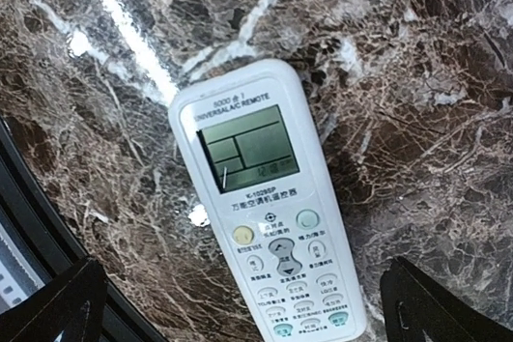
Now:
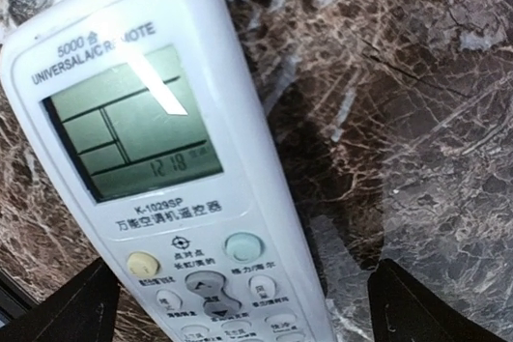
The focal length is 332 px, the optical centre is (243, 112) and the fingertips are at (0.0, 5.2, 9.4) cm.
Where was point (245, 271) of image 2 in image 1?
[306, 238]
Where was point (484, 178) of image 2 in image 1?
[464, 190]
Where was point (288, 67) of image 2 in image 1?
[332, 119]
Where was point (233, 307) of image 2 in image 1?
[297, 267]
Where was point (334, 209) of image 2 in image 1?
[361, 209]
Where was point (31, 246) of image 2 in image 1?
[137, 245]
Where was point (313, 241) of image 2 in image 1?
[348, 233]
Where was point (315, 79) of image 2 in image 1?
[347, 126]
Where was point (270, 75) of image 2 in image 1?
[322, 124]
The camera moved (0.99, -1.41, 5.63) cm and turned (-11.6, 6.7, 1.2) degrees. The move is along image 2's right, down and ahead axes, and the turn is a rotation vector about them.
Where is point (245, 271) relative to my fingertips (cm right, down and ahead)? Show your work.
In image 1: (306, 238)
Lens distortion: large, but it mostly cancels out here
Without the rotation = (306, 238) rotated by (11.6, -6.7, -1.2) degrees = (266, 164)
Shift in y = 164 - 271 = -107 px
Pixels from centre = 164 - 112 = 52 px
Depth = (focal length * move down - pixels from centre * move ahead) / shift = (332 * (-1.41) - 52 * 5.63) / (-107) = (-468.12 - 292.76) / (-107) = -760.88 / (-107) = 7.1 cm
Right of the camera: about 0.0 cm
Down from the camera: about 3.7 cm
Offset = (right, down, depth) - fingertips = (0.0, 3.7, 7.1) - (0.0, 5.2, 9.4) = (0.0, -1.5, -2.3) cm
Between the fingers? no
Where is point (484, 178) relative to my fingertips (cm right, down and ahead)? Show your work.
In image 1: (464, 190)
Lens distortion: large, but it mostly cancels out here
Without the rotation = (464, 190) rotated by (11.6, -6.7, -1.2) degrees = (408, 115)
Shift in x = 408 - 484 = -76 px
Pixels from centre = 408 - 243 = 165 px
Depth = (focal length * move right - pixels from centre * move ahead) / shift = (332 * 0.99 - 165 * 5.63) / (-76) = (328.68 - 928.95) / (-76) = -600.27 / (-76) = 7.9 cm
Right of the camera: about 7.1 cm
Down from the camera: about 1.9 cm
Offset = (right, down, depth) - fingertips = (7.1, 1.9, 7.9) - (0.0, 5.2, 9.4) = (7.1, -3.3, -1.5) cm
Between the fingers? no
